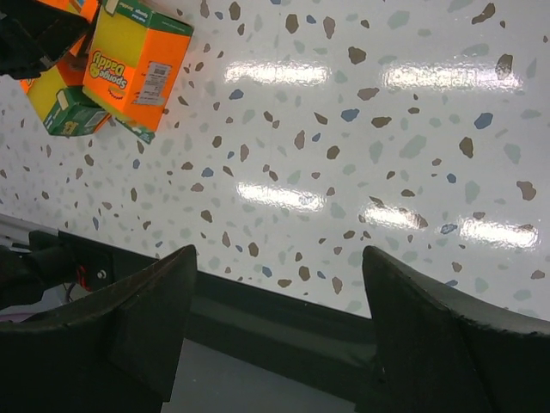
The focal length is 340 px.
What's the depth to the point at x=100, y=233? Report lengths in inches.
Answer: The depth is 21 inches.
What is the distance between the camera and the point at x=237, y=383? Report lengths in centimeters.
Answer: Its depth is about 48 centimeters.
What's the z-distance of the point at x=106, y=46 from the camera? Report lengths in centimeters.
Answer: The depth is 37 centimeters.
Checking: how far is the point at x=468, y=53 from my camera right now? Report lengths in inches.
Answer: Approximately 12 inches.
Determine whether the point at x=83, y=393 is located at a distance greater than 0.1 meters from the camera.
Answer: No.
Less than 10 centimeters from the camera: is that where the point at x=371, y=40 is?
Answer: No.
